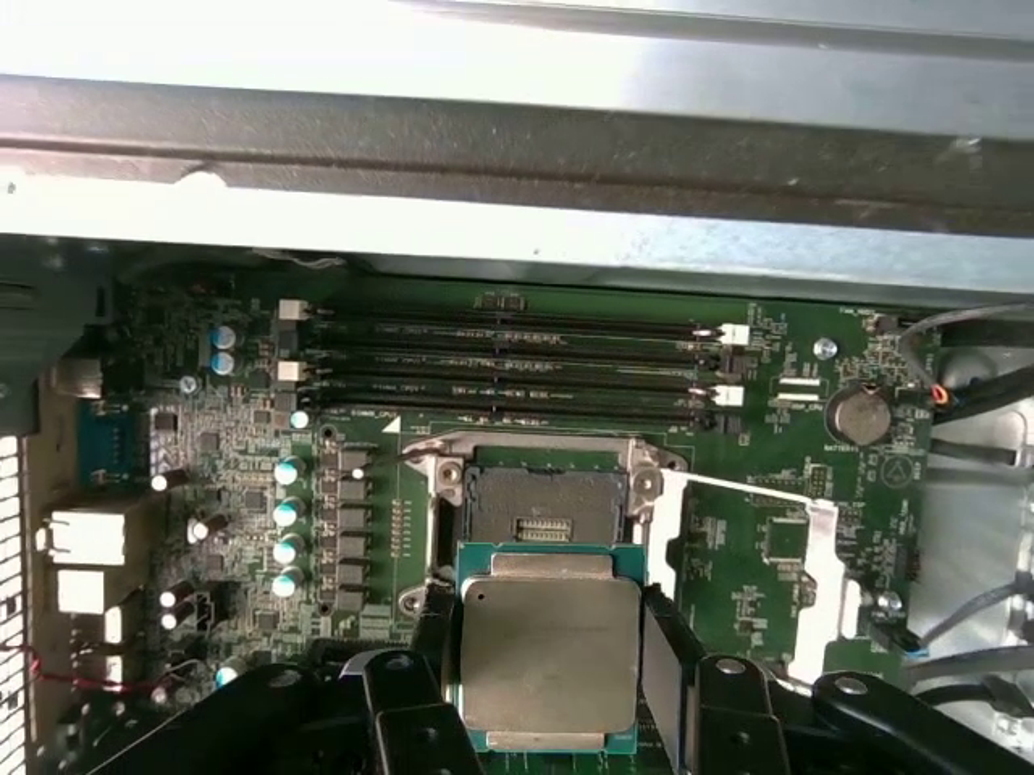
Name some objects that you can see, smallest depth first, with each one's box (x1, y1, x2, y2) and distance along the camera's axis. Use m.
metal CPU socket: [460, 554, 640, 751], 0.148 m
red wire: [0, 644, 157, 693], 0.204 m
green computer motherboard: [79, 266, 932, 710], 0.213 m
black cable: [903, 646, 1034, 685], 0.220 m
cylindrical capacitor: [210, 325, 237, 350], 0.221 m
cylindrical capacitor: [210, 350, 236, 376], 0.222 m
black cable: [898, 302, 1034, 388], 0.222 m
cylindrical capacitor: [150, 468, 189, 492], 0.223 m
cylindrical capacitor: [189, 513, 228, 542], 0.223 m
cylindrical capacitor: [160, 601, 195, 631], 0.225 m
cylindrical capacitor: [273, 455, 305, 486], 0.226 m
cylindrical capacitor: [160, 580, 195, 609], 0.226 m
cylindrical capacitor: [273, 497, 305, 528], 0.227 m
cylindrical capacitor: [273, 533, 305, 565], 0.228 m
cylindrical capacitor: [271, 567, 304, 599], 0.230 m
cylindrical capacitor: [215, 657, 247, 689], 0.236 m
black cable: [934, 365, 1034, 425], 0.245 m
black cable: [914, 683, 995, 706], 0.253 m
black cable: [929, 439, 1018, 467], 0.254 m
black cable: [919, 580, 1031, 649], 0.261 m

